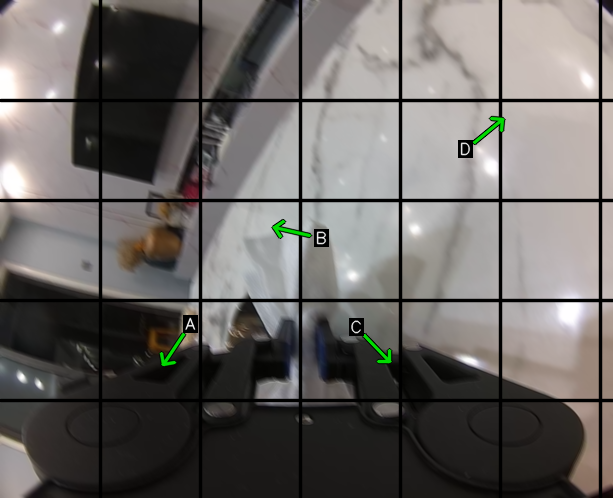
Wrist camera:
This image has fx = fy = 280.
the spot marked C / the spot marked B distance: 36 centimeters
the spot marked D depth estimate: 14 centimeters
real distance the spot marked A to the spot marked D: 23 centimeters
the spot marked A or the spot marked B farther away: the spot marked B
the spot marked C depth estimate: 9 centimeters
